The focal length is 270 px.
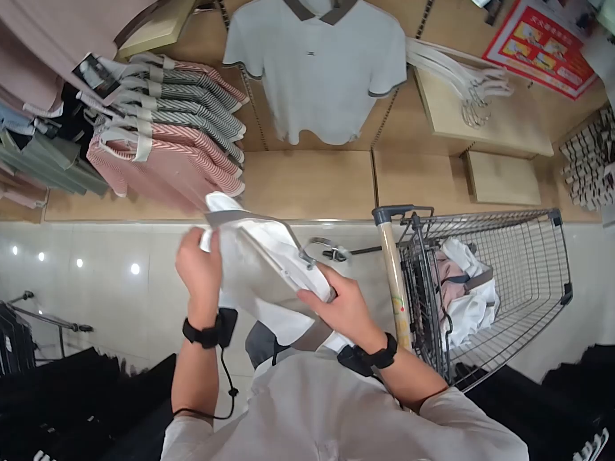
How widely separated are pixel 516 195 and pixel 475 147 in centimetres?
40.5

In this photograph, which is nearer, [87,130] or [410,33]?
[410,33]

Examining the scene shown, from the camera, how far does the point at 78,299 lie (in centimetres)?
140.2

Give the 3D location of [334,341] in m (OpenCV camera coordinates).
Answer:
(0.049, 0.192, 0.443)

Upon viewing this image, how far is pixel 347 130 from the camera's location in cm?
106.3

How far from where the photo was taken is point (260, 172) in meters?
1.422

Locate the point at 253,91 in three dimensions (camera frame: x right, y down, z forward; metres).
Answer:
(-0.202, -0.542, 0.949)

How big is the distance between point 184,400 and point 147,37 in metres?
0.620

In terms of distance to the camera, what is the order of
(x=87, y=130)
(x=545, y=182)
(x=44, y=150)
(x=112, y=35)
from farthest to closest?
(x=545, y=182), (x=87, y=130), (x=44, y=150), (x=112, y=35)

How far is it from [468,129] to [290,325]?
741 millimetres

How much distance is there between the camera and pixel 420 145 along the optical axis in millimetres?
1391

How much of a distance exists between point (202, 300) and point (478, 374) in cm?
75.4

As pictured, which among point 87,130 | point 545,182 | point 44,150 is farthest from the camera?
point 545,182

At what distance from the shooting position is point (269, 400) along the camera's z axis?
382 mm

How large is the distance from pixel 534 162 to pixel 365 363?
71.98 inches

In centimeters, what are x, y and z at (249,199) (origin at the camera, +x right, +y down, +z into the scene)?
(-29.5, -15.8, 137.4)

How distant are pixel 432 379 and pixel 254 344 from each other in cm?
47.8

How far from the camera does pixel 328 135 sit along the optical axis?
3.646ft

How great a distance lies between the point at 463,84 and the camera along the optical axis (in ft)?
2.128

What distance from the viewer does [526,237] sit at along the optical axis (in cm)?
90.6

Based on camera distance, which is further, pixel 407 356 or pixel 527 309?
pixel 527 309

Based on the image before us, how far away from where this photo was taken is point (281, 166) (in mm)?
1435

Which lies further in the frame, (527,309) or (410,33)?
(527,309)
